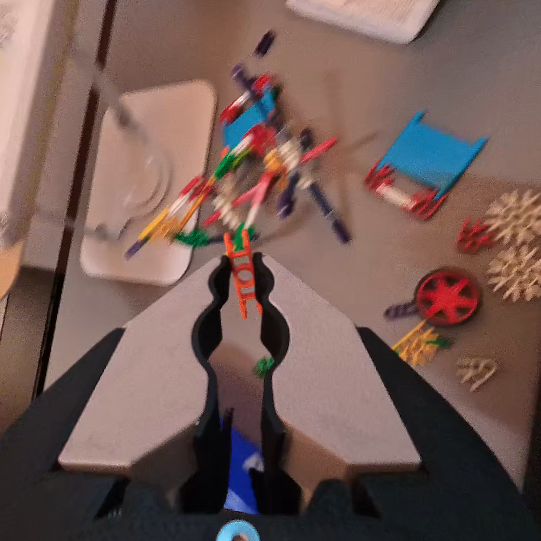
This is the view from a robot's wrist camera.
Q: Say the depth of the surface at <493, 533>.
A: 5.4 cm
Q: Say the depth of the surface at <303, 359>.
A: 8.4 cm
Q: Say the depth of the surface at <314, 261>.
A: 33.2 cm
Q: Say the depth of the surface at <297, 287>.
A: 11.3 cm
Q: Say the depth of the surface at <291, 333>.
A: 9.2 cm
